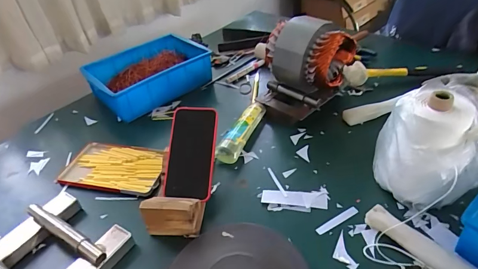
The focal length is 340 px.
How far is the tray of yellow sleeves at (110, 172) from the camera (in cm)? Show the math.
Opposite edges: (66, 166), (160, 180)
Real size ≈ 18.7 cm
Size in pixels = √((160 − 66)² + (180 − 166)²) = 95 px
Distance = focal length × real size ÷ size in pixels = 340 × 18.7 ÷ 95 = 66.9 cm
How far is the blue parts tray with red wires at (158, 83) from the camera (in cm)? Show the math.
Opposite edges: (98, 99), (204, 46)
Real size ≈ 30.7 cm
Size in pixels = √((204 − 98)² + (99 − 46)²) = 119 px
Distance = focal length × real size ÷ size in pixels = 340 × 30.7 ÷ 119 = 87.7 cm
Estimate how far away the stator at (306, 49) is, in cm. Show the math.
Opposite edges: (265, 49), (356, 49)
Real size ≈ 20.0 cm
Size in pixels = 356 − 265 = 91 px
Distance = focal length × real size ÷ size in pixels = 340 × 20.0 ÷ 91 = 74.7 cm
